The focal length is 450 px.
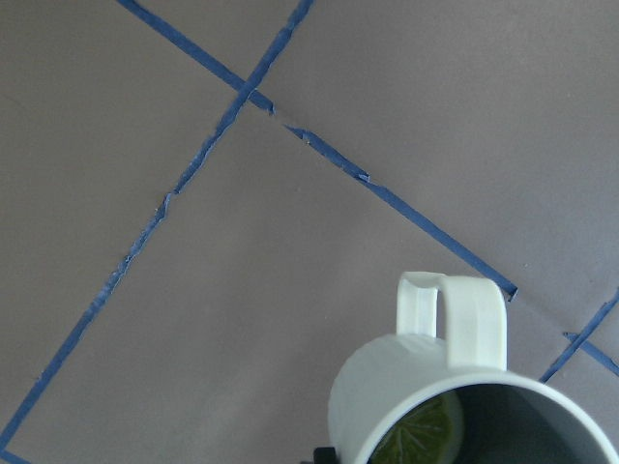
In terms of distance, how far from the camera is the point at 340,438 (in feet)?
0.53

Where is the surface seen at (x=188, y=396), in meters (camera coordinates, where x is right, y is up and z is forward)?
(-0.111, -0.148, 0.410)

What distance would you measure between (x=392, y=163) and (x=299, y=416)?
24.9cm

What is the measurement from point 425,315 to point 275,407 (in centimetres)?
26.0

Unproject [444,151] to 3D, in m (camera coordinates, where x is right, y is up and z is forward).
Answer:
(0.116, 0.072, 0.387)

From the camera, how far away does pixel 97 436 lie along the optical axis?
40.9 cm

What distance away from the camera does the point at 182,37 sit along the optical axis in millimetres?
348

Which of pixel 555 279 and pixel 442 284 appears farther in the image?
pixel 555 279

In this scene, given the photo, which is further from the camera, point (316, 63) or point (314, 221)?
point (314, 221)

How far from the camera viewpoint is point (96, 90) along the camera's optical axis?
34.9cm

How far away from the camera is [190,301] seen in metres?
0.39

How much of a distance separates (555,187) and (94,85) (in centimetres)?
39.9

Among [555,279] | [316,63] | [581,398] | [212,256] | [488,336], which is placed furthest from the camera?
[581,398]

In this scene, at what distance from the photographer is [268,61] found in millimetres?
358

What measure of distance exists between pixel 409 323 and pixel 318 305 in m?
0.20

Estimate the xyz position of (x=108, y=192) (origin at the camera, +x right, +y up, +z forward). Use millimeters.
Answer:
(-164, 34, 366)

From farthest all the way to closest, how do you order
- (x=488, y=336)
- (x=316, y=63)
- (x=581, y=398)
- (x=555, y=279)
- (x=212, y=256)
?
(x=581, y=398), (x=555, y=279), (x=212, y=256), (x=316, y=63), (x=488, y=336)

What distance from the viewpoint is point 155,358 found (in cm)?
39.9

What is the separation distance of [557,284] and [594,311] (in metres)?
0.05

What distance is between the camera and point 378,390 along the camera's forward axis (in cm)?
15.8

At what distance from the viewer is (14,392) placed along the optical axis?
0.39 m

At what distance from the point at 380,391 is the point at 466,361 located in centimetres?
3.1

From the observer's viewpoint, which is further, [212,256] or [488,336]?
[212,256]
